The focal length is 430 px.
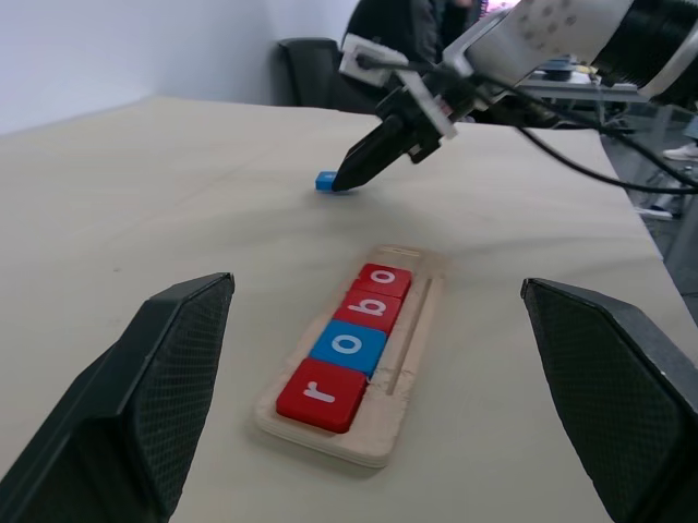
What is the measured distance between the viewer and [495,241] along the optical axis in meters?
0.340

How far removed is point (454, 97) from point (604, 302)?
28.9 cm

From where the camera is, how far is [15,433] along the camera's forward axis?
18.5cm

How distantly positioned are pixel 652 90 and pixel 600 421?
1.035ft

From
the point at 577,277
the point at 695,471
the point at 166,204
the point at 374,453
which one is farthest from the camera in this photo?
the point at 166,204

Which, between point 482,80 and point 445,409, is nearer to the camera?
point 445,409

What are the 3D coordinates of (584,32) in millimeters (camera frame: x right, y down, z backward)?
(162, -160, -290)

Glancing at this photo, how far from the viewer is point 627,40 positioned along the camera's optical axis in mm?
284

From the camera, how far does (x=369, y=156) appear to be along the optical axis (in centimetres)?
37.6

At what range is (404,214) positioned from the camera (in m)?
0.384

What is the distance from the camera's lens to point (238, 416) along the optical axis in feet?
0.632

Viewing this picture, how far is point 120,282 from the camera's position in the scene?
0.945 feet

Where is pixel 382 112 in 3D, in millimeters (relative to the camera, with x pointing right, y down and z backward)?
(28, -125, -353)

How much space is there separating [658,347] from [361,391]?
14.4 centimetres

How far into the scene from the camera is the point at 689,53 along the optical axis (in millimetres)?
273

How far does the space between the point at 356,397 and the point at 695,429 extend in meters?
0.147

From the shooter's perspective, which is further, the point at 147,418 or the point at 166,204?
the point at 166,204

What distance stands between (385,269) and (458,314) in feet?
0.183

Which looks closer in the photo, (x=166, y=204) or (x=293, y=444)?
(x=293, y=444)

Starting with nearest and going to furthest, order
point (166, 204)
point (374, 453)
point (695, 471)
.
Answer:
point (695, 471) → point (374, 453) → point (166, 204)

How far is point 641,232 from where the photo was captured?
1.171ft

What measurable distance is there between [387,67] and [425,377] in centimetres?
24.1

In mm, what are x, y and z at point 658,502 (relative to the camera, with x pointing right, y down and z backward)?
(45, 35, -62)
